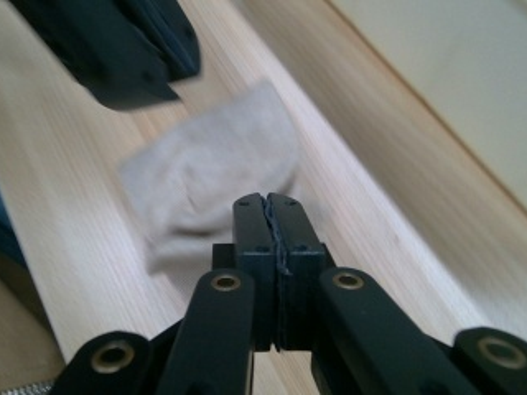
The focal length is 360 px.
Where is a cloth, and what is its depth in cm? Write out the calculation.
Position in the image: (224, 157)
Endpoints: (143, 234), (293, 126)
Size in the image = sqrt((293 - 143)^2 + (234 - 126)^2) = 185 px
Actual size ≈ 9.4 cm
Depth = focal length * actual size / size in the image = 360 * 9.4 / 185 = 18.3 cm
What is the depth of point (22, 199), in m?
0.192
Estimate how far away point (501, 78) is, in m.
0.128
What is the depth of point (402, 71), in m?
0.179
